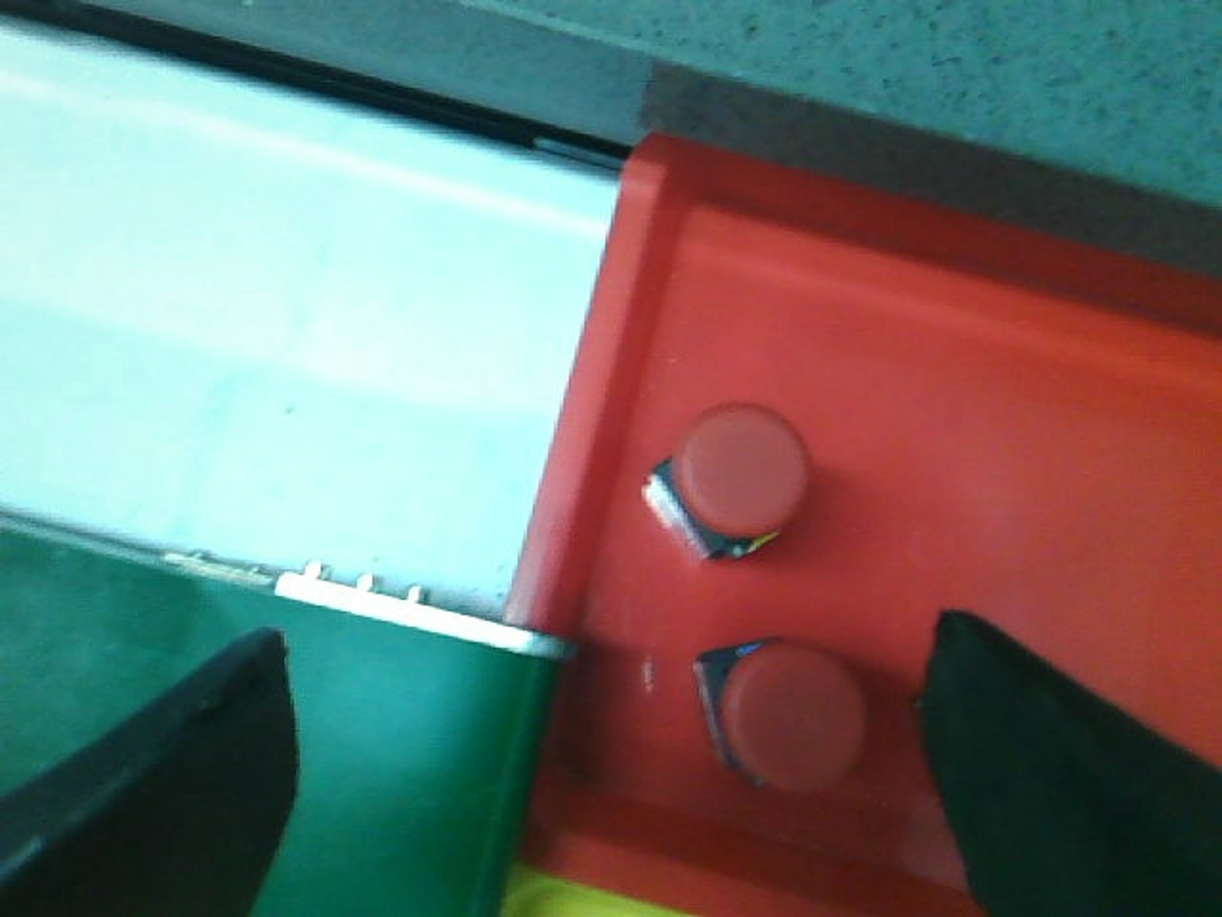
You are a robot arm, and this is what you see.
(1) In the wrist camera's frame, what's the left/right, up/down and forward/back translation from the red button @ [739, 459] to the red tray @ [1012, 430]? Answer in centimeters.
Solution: Right: 10.8 cm, up: 0.8 cm, forward: 8.3 cm.
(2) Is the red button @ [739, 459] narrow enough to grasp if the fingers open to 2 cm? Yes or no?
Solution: No.
